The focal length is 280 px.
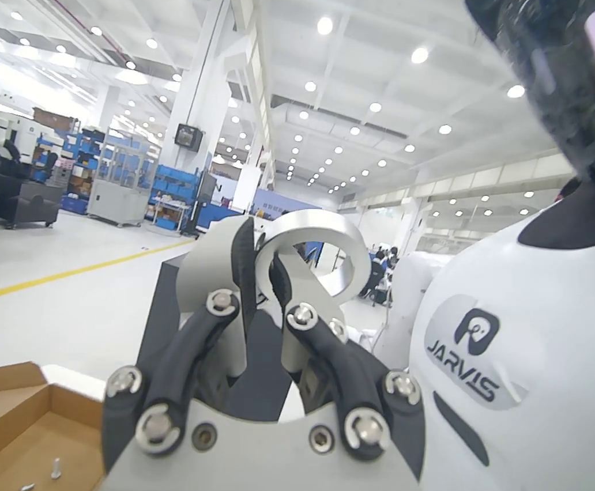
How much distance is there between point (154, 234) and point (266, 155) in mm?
3727

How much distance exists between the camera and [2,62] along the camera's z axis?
16.194 feet

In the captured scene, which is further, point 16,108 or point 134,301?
point 16,108

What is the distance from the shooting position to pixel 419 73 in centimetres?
494.0

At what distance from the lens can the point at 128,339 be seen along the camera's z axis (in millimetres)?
2016

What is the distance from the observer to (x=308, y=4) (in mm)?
4122

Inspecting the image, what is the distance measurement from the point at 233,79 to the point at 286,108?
1776mm

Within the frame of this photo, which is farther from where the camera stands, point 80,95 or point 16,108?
point 80,95

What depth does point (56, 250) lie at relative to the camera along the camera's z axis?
3148 millimetres

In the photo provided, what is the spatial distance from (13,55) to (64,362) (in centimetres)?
803.0

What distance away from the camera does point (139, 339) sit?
6.847 ft

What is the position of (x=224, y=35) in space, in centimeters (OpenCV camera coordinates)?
(-131.6, -386.4, 479.4)

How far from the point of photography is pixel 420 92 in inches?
212.21

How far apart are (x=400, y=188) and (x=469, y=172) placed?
165.7cm

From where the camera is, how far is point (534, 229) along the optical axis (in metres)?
0.250

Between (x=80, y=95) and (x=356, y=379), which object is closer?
(x=356, y=379)

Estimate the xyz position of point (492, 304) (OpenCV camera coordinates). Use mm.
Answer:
(139, 42, 210)

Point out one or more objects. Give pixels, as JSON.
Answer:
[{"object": "wide silver metal ring", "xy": [312, 259]}]
